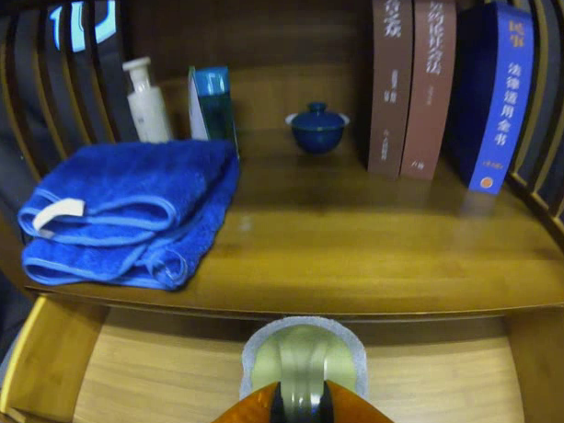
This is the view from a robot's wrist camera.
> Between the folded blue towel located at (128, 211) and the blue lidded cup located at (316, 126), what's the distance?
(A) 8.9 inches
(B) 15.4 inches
A
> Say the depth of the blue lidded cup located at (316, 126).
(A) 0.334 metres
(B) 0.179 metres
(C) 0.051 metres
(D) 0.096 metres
A
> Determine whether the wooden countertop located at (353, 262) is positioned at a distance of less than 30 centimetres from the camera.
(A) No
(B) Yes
B
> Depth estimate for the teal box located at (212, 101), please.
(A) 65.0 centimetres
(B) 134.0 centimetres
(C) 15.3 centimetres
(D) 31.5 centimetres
D
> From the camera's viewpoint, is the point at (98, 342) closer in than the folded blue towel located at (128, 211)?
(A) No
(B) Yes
A
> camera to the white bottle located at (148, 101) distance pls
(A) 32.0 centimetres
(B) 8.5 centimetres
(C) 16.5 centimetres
A
